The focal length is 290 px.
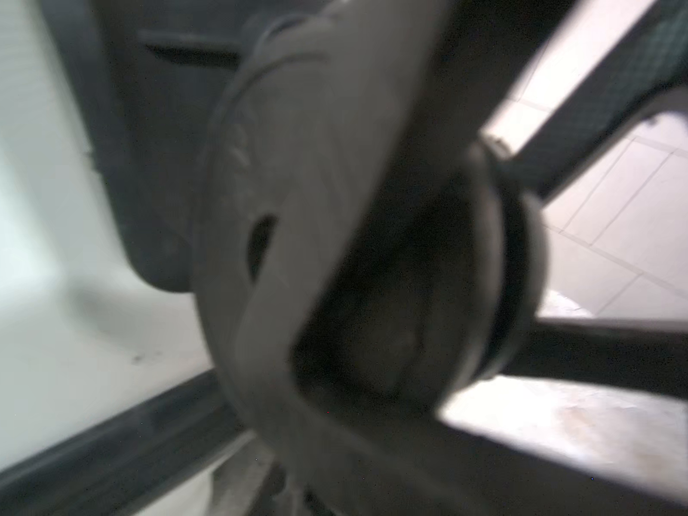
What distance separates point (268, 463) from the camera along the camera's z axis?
16.4 centimetres

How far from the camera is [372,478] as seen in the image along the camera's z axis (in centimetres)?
4.2

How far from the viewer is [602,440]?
235 millimetres

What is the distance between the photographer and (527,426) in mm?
230

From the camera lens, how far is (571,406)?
25.5cm

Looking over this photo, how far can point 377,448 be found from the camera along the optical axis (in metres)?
0.04

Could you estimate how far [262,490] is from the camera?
6.4 centimetres

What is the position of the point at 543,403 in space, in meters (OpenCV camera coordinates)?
(0.171, 0.118, 0.249)

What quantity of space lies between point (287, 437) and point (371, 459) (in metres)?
0.02

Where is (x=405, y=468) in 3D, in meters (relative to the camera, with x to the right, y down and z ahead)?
(0.008, 0.027, 0.039)

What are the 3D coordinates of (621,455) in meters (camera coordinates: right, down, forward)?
(0.218, 0.145, 0.229)

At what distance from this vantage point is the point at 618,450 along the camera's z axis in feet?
0.76

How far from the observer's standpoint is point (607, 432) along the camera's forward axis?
24.3 cm
